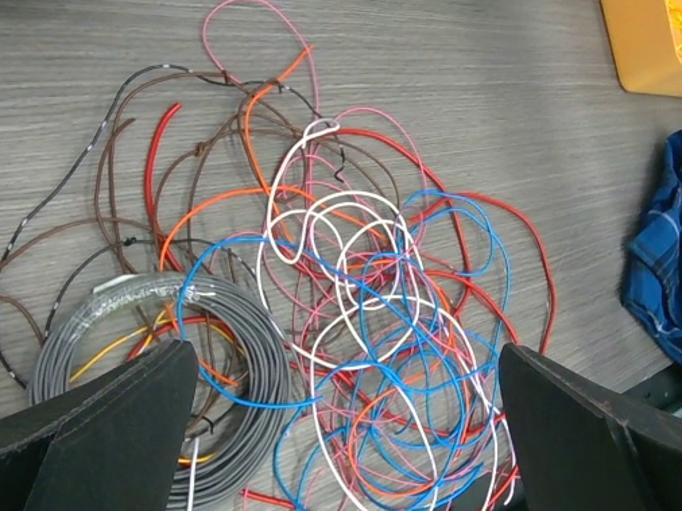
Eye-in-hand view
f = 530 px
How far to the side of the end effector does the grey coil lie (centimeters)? left by 6.5
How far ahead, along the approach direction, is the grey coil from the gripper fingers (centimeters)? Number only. 1.5
